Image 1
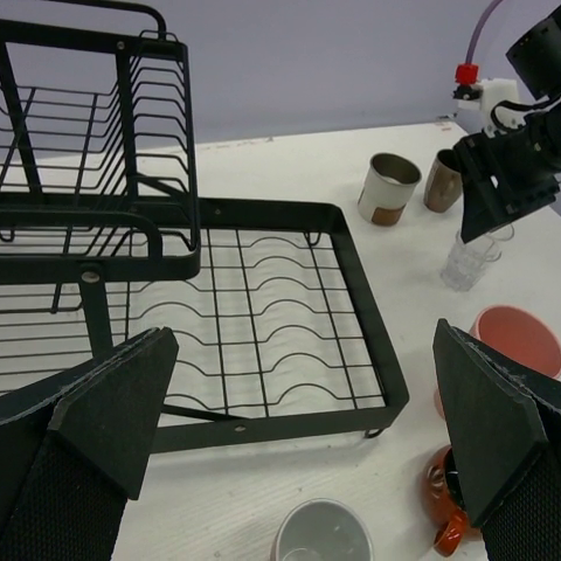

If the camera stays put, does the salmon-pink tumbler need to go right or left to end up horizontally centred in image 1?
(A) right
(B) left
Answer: B
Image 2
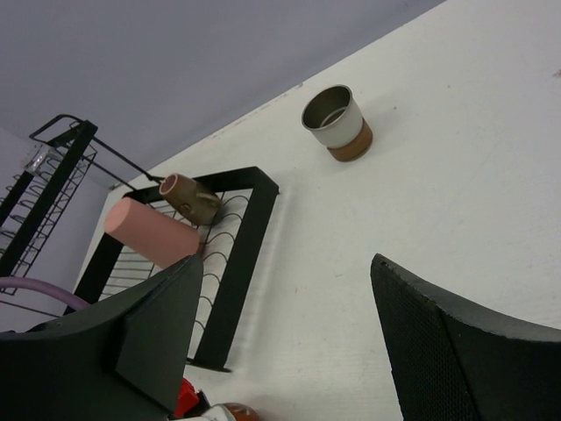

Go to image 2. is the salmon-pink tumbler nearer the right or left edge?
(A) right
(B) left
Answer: B
